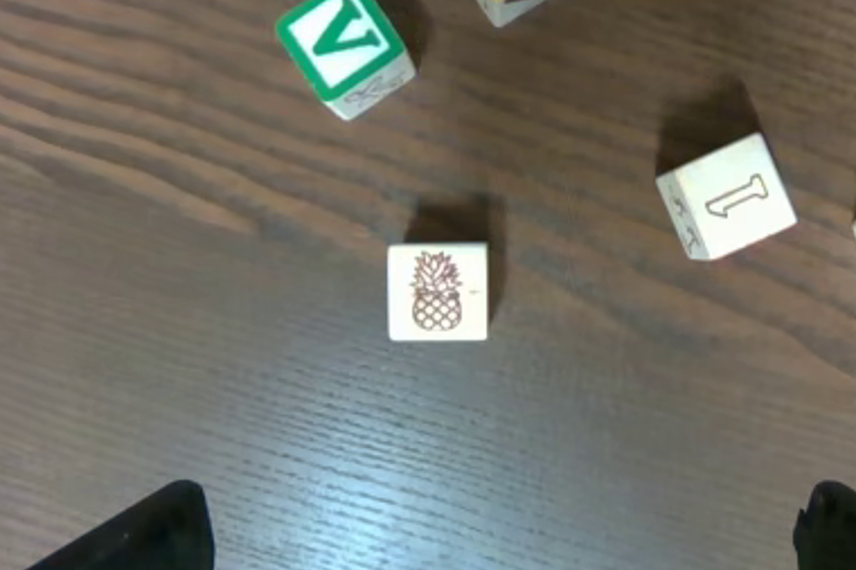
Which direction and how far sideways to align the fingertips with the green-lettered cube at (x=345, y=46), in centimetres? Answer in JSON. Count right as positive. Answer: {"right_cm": -4.6}
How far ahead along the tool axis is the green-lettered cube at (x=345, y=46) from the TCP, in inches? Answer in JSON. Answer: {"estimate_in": 6.2}
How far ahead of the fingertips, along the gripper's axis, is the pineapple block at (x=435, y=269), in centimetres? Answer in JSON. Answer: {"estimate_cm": 13.0}
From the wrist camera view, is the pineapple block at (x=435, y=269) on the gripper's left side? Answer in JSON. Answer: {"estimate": true}
